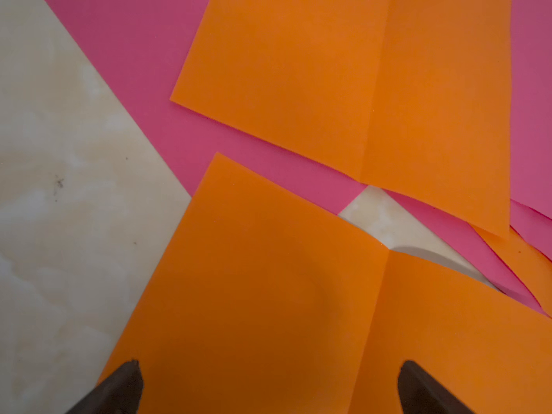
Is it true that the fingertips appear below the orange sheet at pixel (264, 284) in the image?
Yes.

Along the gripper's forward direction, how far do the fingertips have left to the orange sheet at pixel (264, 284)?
0.030 meters in the pointing direction.

